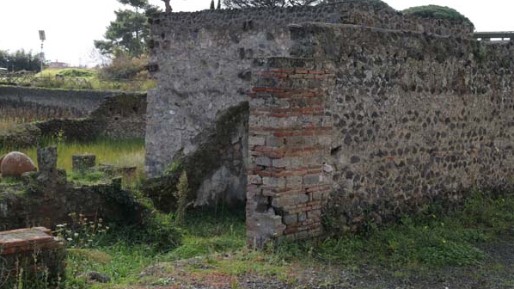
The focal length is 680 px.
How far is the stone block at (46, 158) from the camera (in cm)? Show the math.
Edges: (46, 146), (46, 173)
True span ≈ 32.1 cm
Apparent span = 173 − 146 = 27 px
Distance from the camera = focal length × true span ÷ apparent span = 680 × 32.1 ÷ 27 = 808.4 cm
